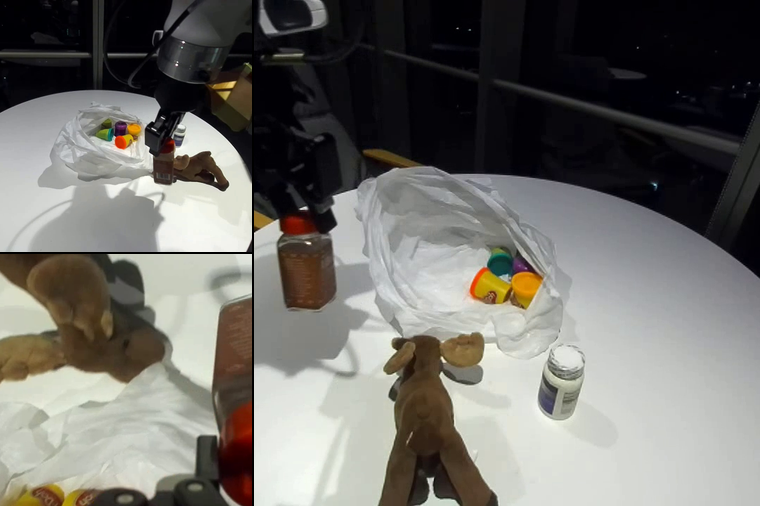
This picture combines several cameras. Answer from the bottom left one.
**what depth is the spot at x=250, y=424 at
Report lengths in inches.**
5.9

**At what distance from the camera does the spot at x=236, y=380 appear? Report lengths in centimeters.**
17.5

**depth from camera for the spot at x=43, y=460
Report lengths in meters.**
0.396

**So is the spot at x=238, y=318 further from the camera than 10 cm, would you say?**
Yes

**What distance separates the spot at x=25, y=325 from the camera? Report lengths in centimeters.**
39.0

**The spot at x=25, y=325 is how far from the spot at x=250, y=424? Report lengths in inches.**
10.9

